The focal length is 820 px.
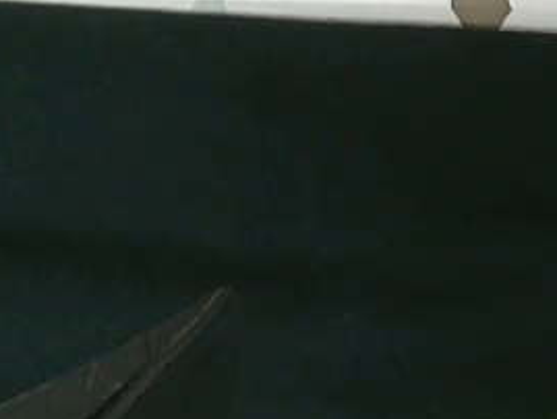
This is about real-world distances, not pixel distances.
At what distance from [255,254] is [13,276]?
6.4cm

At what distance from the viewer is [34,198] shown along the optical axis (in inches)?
8.26

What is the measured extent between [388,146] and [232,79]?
0.04 m

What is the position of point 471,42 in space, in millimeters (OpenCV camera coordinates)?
(40, -35, 168)

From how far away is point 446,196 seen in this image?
7.18 inches

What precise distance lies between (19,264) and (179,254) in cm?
4.2

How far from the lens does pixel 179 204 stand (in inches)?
7.89

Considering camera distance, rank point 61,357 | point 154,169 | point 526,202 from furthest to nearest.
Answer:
point 61,357 → point 154,169 → point 526,202

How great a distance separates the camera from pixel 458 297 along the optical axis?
19.0cm

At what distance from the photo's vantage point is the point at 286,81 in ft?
0.60

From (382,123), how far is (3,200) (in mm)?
96

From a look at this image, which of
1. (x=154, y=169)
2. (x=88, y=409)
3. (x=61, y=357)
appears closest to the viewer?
(x=88, y=409)

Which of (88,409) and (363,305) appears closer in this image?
(88,409)

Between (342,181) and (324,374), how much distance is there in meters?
0.05

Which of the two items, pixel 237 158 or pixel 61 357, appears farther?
pixel 61 357

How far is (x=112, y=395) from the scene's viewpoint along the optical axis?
0.324 feet

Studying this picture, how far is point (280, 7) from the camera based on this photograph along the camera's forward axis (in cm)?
17.7

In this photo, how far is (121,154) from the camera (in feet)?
0.65

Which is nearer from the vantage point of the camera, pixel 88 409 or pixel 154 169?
pixel 88 409

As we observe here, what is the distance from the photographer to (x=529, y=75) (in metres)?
0.17

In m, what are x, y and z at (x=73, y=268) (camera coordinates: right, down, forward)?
(-0.050, 0.015, 0.214)

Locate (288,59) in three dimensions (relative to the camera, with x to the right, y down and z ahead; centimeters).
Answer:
(0.3, -3.3, 18.0)
